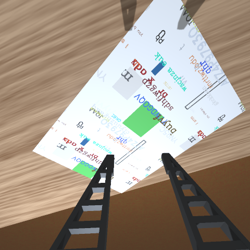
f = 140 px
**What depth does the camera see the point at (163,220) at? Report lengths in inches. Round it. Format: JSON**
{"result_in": 71}

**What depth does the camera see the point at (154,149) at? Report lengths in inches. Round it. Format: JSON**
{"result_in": 10}

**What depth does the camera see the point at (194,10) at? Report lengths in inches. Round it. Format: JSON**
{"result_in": 6}

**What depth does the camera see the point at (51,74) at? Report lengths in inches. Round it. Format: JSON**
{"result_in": 7}

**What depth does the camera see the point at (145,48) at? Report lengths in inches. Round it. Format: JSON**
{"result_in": 6}

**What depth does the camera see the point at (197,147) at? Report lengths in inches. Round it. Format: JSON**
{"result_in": 10}

